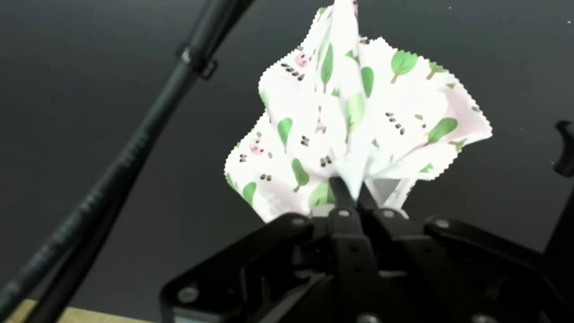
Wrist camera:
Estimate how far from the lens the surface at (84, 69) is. Approximately 0.392 m.
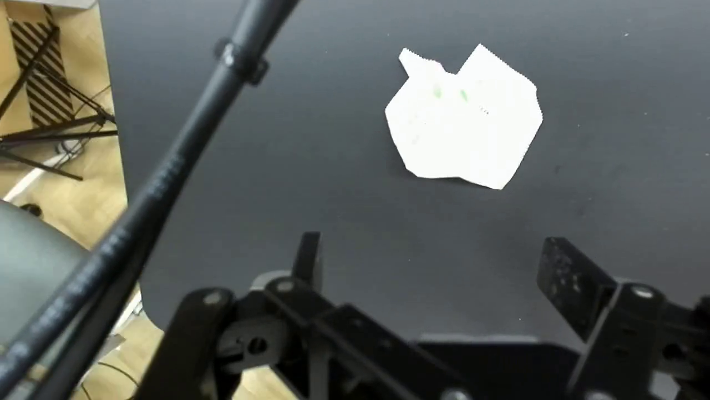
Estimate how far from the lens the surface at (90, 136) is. Approximately 1.482 m.
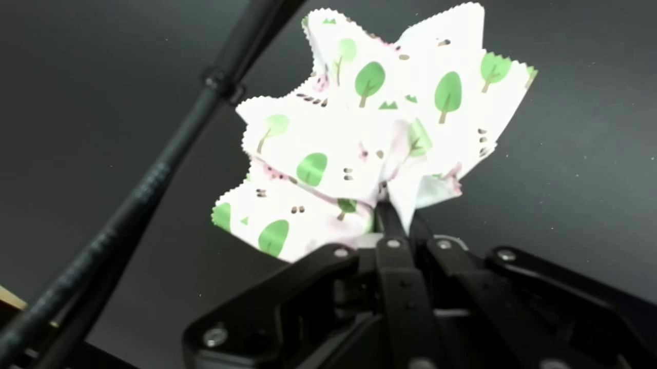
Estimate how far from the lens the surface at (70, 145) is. Approximately 0.407 m.
